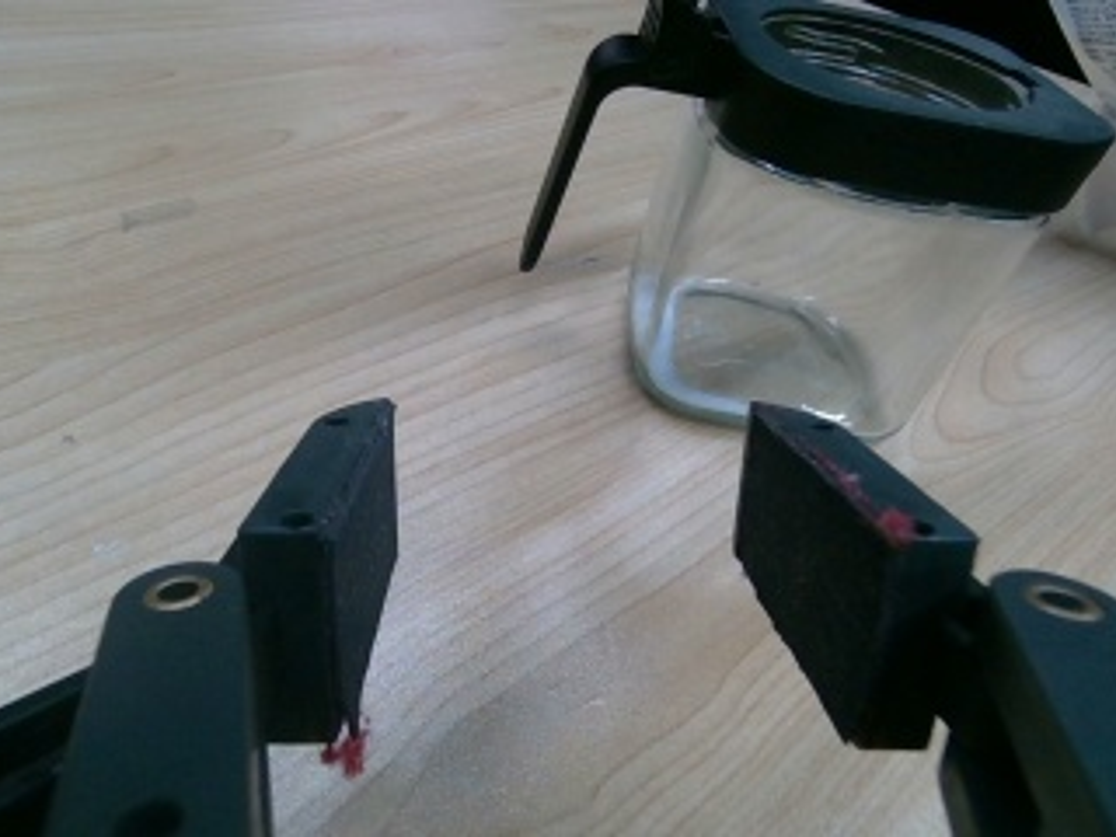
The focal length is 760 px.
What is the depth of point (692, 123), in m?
0.164
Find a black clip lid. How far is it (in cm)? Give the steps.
Pixel: (877, 102)
Opposite edges: (731, 80), (1106, 143)
Size in the image = √((1106 - 731)² + (143 - 80)²) = 380 px
True size ≈ 6.7 cm
Distance from the camera = focal length × true size / size in the image = 760 × 6.7 / 380 = 13.4 cm
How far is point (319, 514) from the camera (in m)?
0.073
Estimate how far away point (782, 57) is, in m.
0.143
